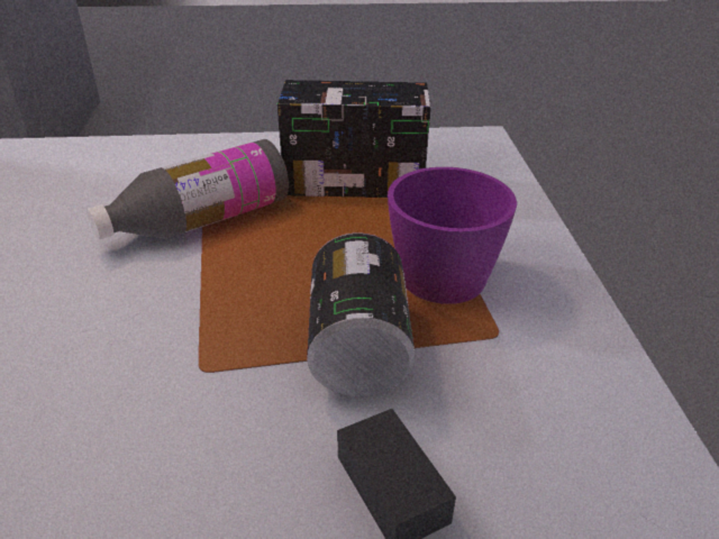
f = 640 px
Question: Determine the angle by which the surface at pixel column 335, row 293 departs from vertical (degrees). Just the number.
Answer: 62

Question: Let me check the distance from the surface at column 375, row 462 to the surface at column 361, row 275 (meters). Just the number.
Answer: 0.132

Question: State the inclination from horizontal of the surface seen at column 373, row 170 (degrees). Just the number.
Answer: 90

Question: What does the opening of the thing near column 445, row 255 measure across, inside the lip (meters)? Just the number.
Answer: 0.097

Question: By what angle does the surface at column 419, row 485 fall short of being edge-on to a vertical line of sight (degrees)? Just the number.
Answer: 90

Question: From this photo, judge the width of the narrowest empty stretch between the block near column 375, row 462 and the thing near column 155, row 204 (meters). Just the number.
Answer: 0.284

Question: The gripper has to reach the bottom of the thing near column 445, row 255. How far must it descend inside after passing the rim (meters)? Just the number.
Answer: 0.080

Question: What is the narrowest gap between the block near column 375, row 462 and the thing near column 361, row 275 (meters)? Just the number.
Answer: 0.030

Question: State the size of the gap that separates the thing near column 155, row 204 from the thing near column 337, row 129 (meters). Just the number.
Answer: 0.009

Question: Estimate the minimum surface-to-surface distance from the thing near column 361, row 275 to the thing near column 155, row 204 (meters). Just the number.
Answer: 0.145

